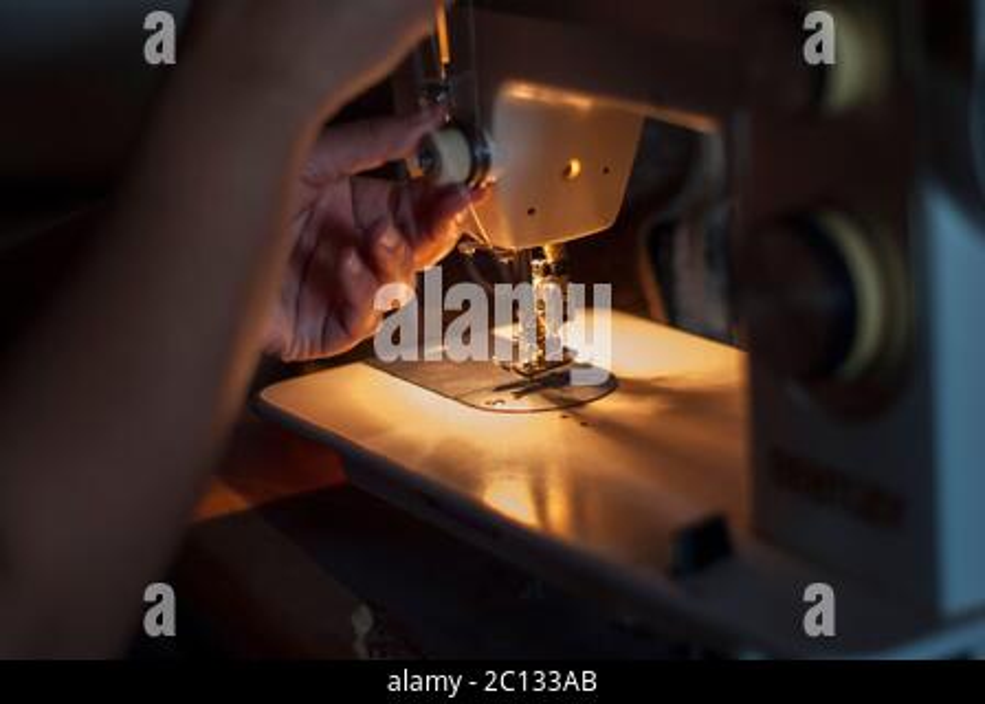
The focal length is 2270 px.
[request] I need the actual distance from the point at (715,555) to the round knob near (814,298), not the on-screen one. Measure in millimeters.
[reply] Around 98 millimeters
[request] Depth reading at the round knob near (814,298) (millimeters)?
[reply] Around 692 millimeters
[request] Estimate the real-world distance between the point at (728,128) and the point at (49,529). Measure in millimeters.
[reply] Around 252 millimeters
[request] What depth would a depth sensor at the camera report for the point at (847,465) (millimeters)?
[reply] Around 711 millimeters
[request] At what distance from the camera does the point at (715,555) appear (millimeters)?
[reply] Around 738 millimeters
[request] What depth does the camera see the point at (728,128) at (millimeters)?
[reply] Around 737 millimeters
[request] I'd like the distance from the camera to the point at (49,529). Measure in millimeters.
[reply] Around 712 millimeters
